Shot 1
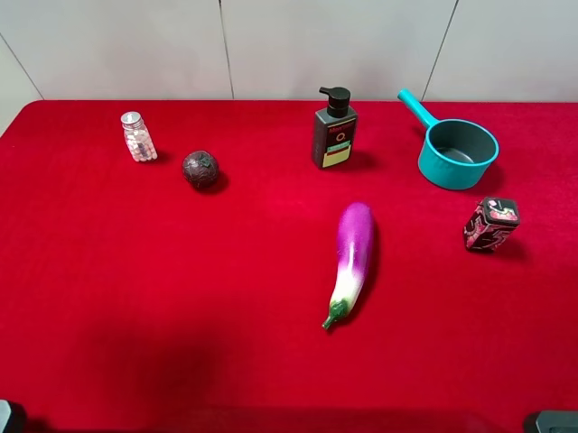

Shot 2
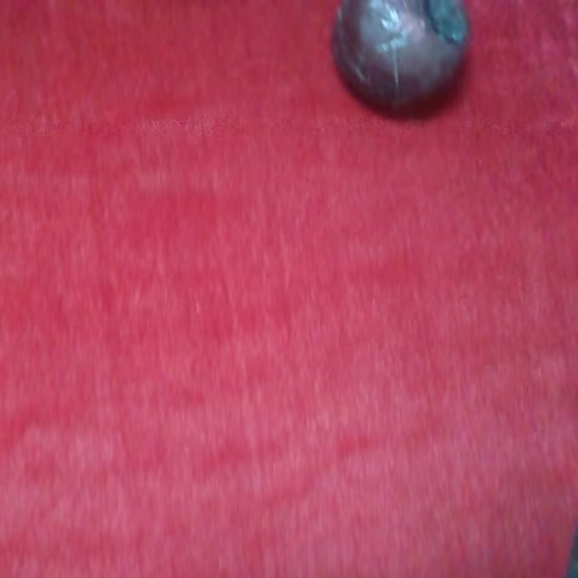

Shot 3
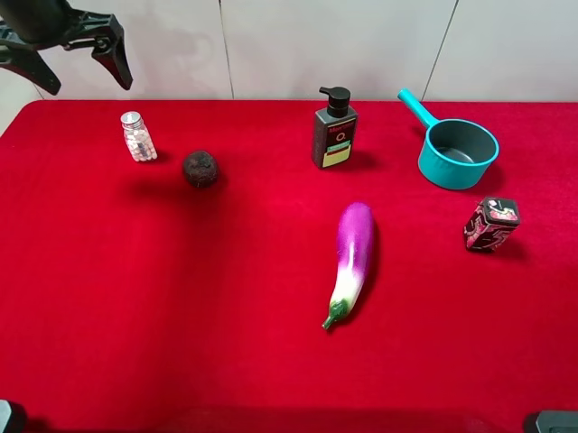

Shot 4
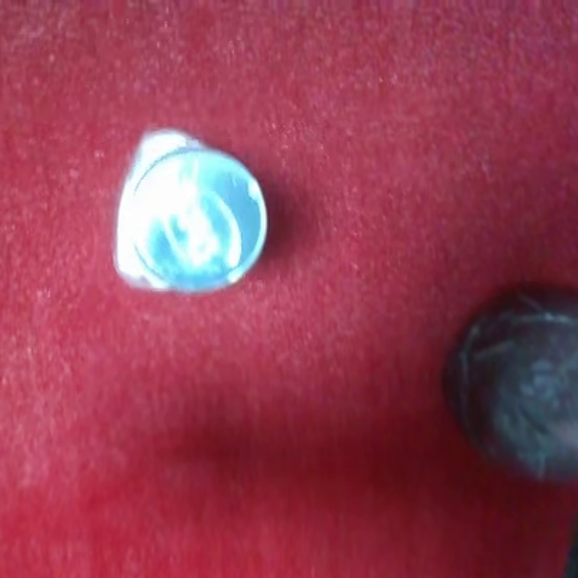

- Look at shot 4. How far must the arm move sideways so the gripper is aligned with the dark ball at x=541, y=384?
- 9.7 centimetres right
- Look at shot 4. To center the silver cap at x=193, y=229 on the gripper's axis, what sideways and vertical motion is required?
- 0.1 centimetres left / 2.6 centimetres up
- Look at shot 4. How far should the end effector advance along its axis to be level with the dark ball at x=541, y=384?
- 11.7 centimetres
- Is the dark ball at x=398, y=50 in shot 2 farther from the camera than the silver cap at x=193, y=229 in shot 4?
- yes
